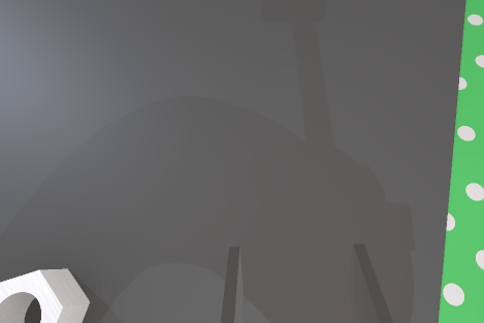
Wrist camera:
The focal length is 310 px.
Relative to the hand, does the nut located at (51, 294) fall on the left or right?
left
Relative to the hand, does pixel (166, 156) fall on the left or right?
left
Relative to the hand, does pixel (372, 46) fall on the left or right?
right
